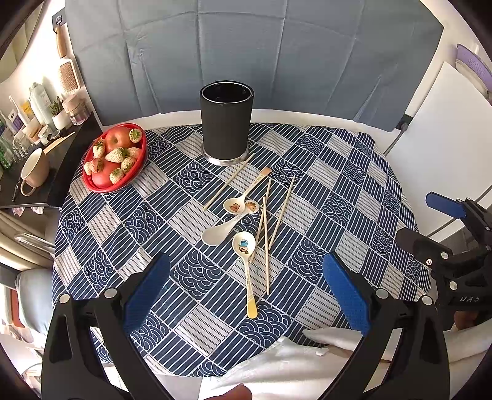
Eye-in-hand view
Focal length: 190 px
- what is distance of the black holder at pixel (226, 123) to the camera
Answer in millimetres.
- 351 millimeters.
- How wide is the black holder at pixel (226, 123), so I know how far to open the claw? Answer in millimetres.
- 100 millimeters.
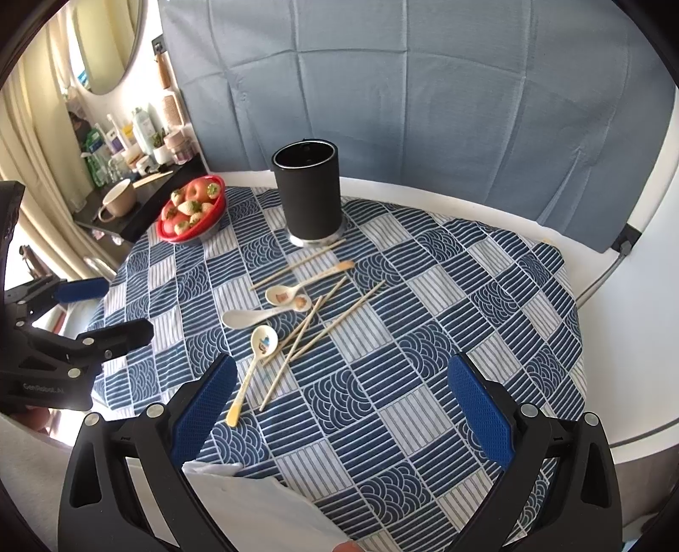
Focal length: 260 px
- what is distance of the chopsticks at pixel (302, 330) to the camera
Answer in millimetres.
- 366 millimeters.
- How wide is the holder at pixel (309, 192), so I know how far to open the claw? Answer in millimetres.
- 99 millimeters.
